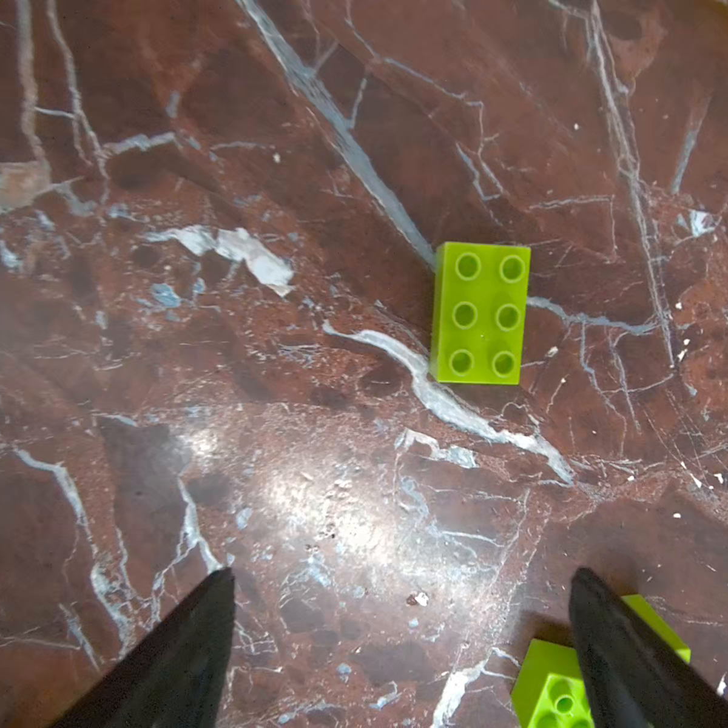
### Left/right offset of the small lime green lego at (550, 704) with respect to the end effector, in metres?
right: 0.066 m

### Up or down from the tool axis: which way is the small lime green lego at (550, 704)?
down

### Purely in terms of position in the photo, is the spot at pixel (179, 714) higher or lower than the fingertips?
lower

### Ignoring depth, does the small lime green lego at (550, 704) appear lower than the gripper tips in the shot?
yes

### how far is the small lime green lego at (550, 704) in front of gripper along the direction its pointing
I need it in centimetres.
3.4 cm

